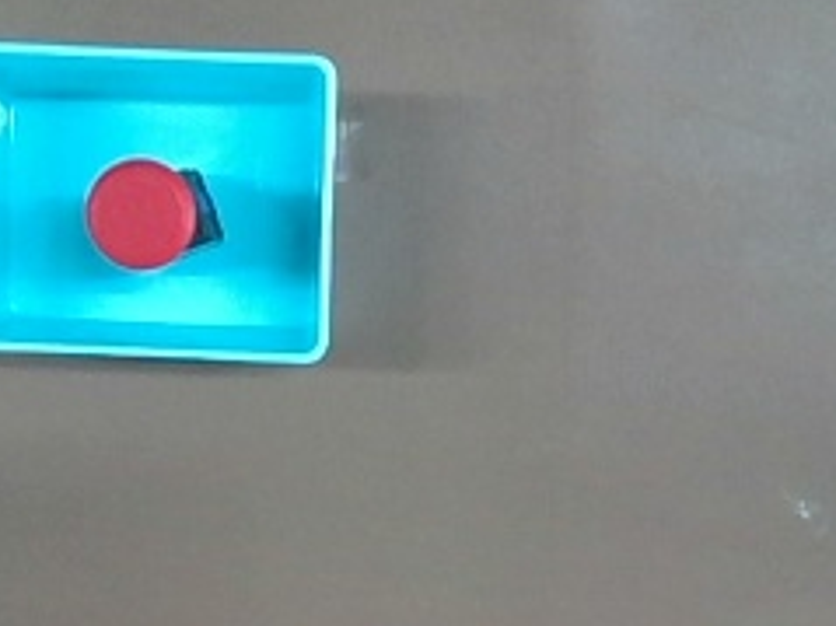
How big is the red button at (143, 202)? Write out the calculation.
Actual size ≈ 3.7 cm
Edges: (143, 159), (143, 267)
Size in pixels = 267 - 159 = 108 px
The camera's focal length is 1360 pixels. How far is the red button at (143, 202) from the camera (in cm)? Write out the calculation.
Depth = focal length · actual size / size in pixels = 1360 · 3.7 / 108 = 46.6 cm
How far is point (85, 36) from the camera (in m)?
0.542
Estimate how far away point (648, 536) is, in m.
0.570
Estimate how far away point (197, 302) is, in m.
0.557
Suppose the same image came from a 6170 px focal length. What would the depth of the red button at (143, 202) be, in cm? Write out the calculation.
Depth = focal length · actual size / size in pixels = 6170 · 3.7 / 108 = 211.4 cm
